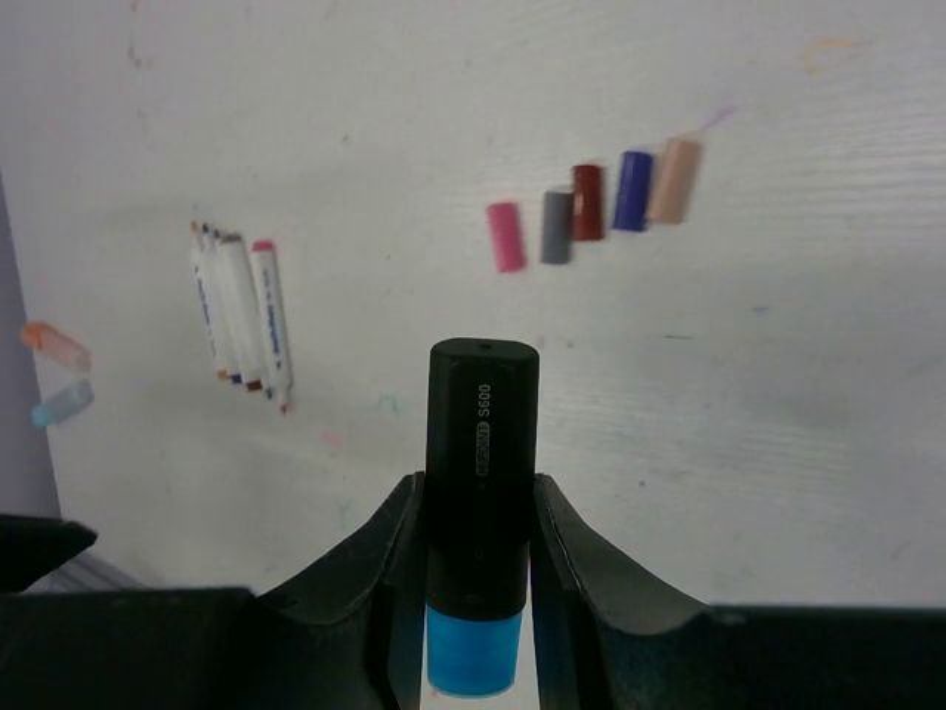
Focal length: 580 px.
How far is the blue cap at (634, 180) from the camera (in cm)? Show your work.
Real size ≈ 2.9 cm
Edges: (628, 229), (638, 151)
Size in the image = √((638 − 628)² + (229 − 151)²) = 79 px
Depth = focal length × real size ÷ size in the image = 580 × 2.9 ÷ 79 = 21.3 cm
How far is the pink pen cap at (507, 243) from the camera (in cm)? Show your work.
Real size ≈ 3.1 cm
Edges: (501, 203), (512, 270)
Size in the image = √((512 − 501)² + (270 − 203)²) = 68 px
Depth = focal length × real size ÷ size in the image = 580 × 3.1 ÷ 68 = 26.4 cm
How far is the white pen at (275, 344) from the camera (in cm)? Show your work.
Real size ≈ 11.3 cm
Edges: (260, 239), (285, 412)
Size in the image = √((285 − 260)² + (412 − 239)²) = 175 px
Depth = focal length × real size ÷ size in the image = 580 × 11.3 ÷ 175 = 37.5 cm
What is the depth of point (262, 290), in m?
0.37
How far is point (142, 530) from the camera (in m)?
0.55
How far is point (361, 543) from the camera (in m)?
0.10
